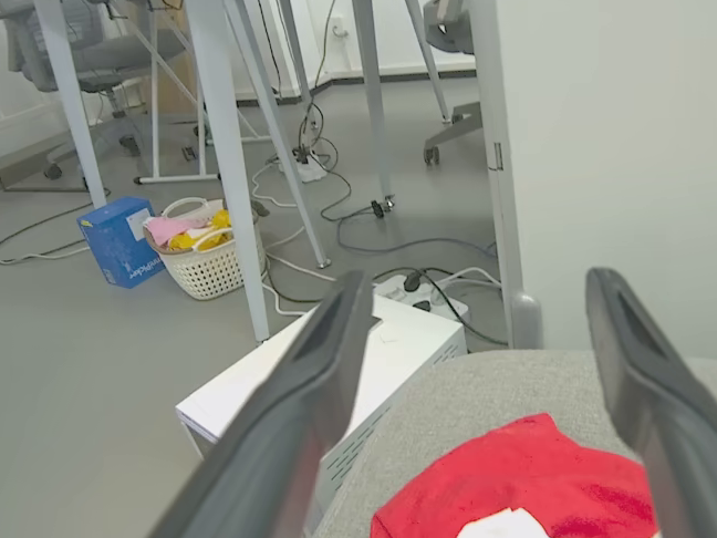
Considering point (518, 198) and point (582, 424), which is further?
point (518, 198)

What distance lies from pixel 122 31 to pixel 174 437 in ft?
6.239

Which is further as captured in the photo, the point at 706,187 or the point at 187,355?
the point at 187,355

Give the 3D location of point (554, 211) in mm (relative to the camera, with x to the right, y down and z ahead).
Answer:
(229, -67, 601)

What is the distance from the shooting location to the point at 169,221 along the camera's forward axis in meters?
1.435

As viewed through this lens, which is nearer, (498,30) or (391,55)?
(498,30)

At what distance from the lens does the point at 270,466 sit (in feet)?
0.234

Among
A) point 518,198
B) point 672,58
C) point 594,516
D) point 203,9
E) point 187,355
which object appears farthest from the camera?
point 187,355

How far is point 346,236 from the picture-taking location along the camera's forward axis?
4.991 feet

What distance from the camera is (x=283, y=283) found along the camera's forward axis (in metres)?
1.368

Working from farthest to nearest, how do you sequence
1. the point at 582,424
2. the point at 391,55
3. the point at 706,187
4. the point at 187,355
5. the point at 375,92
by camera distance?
1. the point at 391,55
2. the point at 375,92
3. the point at 187,355
4. the point at 706,187
5. the point at 582,424

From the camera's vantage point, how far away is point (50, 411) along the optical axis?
1.164m

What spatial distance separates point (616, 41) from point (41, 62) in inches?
86.58

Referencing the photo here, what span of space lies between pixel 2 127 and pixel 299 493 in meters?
3.143

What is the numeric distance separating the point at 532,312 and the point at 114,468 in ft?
2.439

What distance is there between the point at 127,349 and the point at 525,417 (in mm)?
1117

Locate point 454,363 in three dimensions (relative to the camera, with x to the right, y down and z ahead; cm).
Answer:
(8.5, 8.4, 47.4)

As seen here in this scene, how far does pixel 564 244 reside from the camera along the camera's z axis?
616 millimetres

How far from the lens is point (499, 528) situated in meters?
0.248

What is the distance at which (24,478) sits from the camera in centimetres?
102.2

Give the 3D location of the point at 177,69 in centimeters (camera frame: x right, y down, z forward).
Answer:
(-72.0, -81.3, 230.7)

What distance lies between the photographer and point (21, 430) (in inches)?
45.02

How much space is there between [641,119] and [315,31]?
8.980 ft
